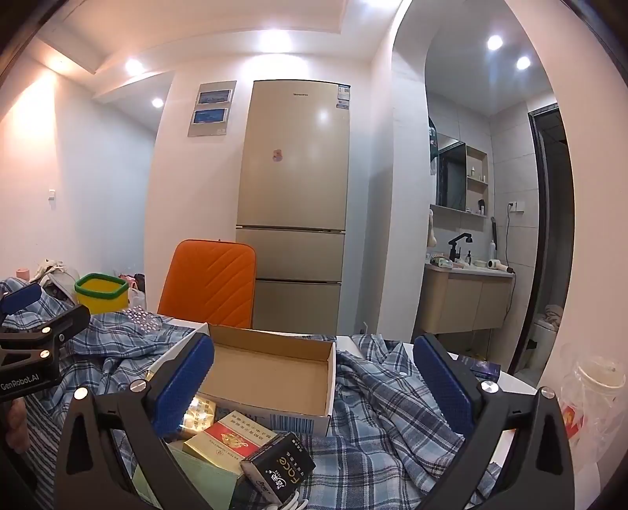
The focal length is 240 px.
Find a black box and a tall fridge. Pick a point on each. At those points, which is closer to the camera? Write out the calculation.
Black box: pixel (278, 468), depth ≈ 14.2 cm
Tall fridge: pixel (295, 158), depth ≈ 105.4 cm
Comparison: 14.2 < 105.4
Closer to the camera: black box
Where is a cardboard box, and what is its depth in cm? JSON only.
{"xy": [278, 379], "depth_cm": 33.0}
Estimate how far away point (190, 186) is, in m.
1.506
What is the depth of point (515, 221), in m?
1.397
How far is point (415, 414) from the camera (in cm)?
22.3
